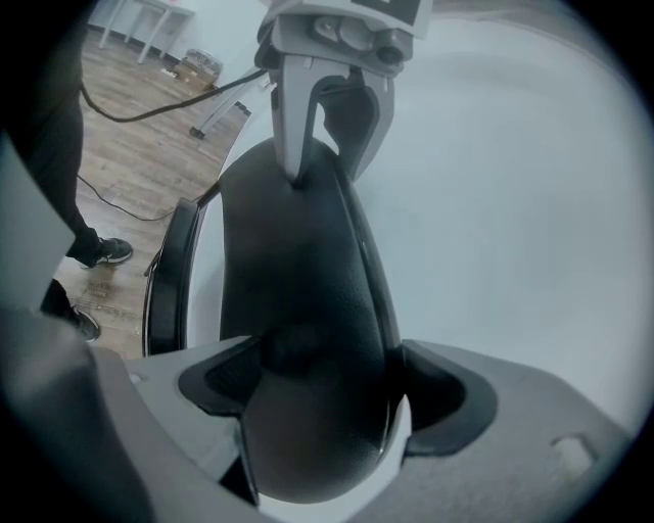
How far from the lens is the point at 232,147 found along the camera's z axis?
1.203 meters

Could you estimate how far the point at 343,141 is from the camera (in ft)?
0.433

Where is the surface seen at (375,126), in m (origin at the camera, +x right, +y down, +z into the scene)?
(0.045, -0.131, 0.116)

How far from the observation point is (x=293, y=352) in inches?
3.81

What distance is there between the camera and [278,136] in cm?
9.6

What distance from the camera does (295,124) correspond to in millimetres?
88

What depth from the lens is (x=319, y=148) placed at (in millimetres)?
121

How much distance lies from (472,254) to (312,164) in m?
0.164

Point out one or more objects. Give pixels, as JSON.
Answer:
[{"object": "backrest", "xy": [296, 266]}]

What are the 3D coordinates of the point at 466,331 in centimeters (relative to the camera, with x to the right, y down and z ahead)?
(11.7, 5.8, 9.9)

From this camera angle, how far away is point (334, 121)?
11.9 centimetres

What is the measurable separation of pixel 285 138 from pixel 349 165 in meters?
0.075

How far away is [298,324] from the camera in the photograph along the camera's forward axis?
9.9cm
